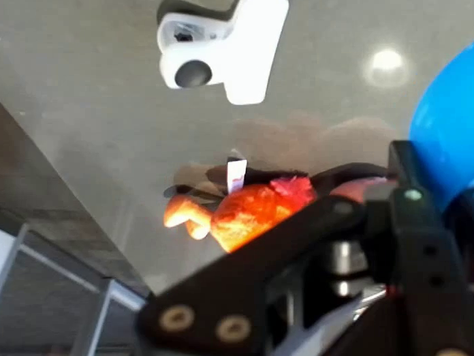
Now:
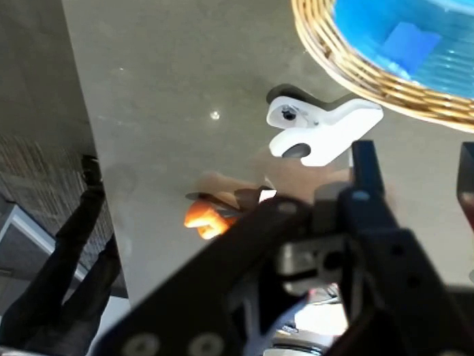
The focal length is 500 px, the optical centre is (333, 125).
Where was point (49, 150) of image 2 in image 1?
hidden
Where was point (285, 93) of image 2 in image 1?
[170, 9]
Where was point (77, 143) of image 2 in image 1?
hidden
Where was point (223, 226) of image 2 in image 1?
[206, 219]
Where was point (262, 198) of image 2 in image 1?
[232, 173]
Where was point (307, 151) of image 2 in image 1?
[208, 73]
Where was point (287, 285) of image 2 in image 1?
on the gripper
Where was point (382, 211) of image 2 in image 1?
on the gripper
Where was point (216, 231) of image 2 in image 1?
[204, 227]
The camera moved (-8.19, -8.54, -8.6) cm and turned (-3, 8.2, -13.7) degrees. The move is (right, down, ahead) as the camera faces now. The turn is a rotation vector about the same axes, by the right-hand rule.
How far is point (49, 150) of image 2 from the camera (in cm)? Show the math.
Same point in image 1: hidden, so can't triangulate
Depth ≈ 257.7 cm
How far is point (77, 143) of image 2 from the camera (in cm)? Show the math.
Same point in image 1: hidden, so can't triangulate
Depth ≈ 246.8 cm
